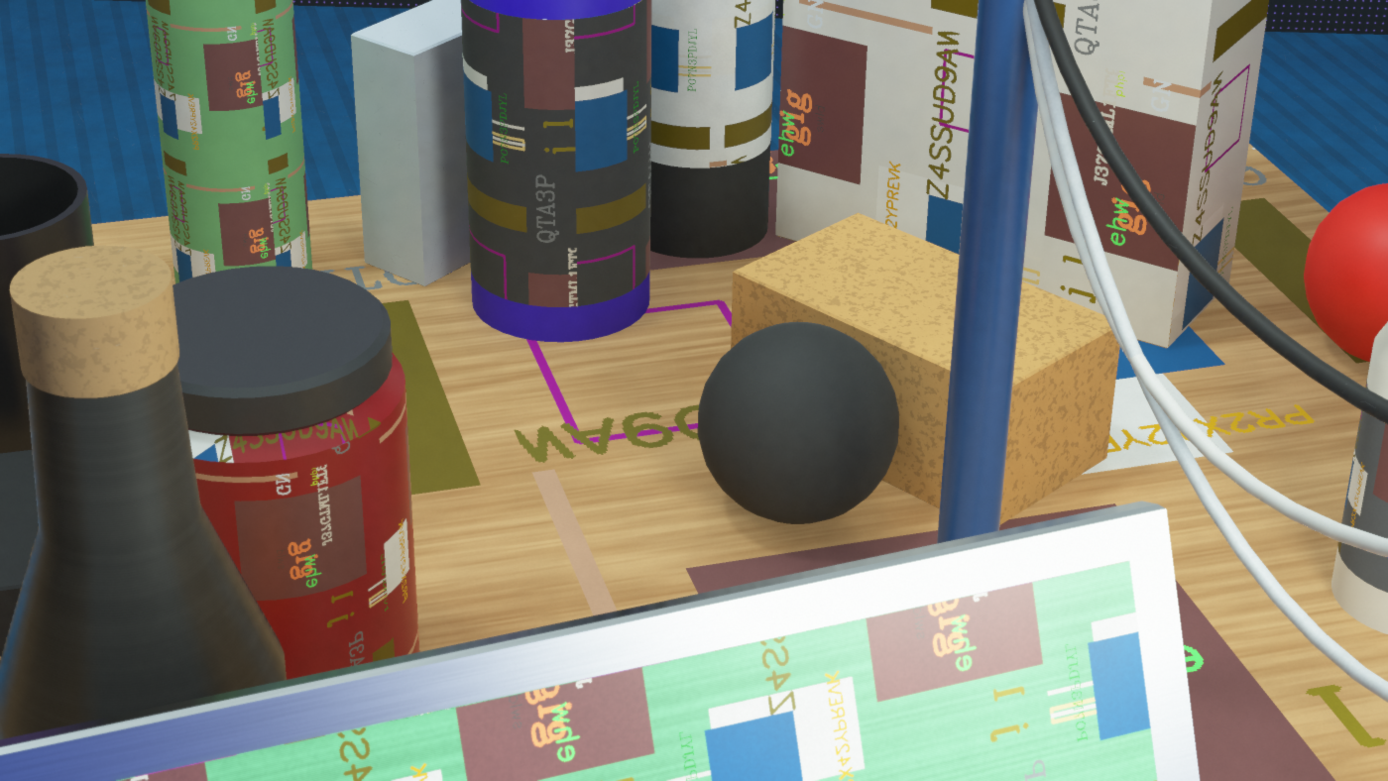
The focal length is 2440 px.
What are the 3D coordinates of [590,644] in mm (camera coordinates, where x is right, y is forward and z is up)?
(-18, 416, -43)

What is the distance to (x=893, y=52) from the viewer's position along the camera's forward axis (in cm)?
93.0

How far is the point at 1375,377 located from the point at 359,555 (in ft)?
1.016

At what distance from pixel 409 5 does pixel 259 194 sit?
8.468 ft

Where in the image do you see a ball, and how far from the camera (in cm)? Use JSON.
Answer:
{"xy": [798, 422], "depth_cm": 77.2}

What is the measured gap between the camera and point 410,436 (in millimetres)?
859

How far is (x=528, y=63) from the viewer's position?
863mm

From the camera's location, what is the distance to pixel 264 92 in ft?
2.926

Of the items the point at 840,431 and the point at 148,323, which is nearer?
the point at 148,323

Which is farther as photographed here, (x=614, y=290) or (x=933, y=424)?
(x=614, y=290)

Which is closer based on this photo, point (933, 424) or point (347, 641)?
point (347, 641)

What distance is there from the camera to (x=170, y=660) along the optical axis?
48.3cm

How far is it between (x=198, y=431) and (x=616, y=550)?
188mm

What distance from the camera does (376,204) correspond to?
95.3cm

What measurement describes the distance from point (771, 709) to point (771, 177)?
638 millimetres

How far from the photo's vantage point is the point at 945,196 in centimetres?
94.5

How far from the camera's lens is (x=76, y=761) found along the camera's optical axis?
0.389 m

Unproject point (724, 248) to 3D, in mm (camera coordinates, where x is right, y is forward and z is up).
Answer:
(12, 981, 57)
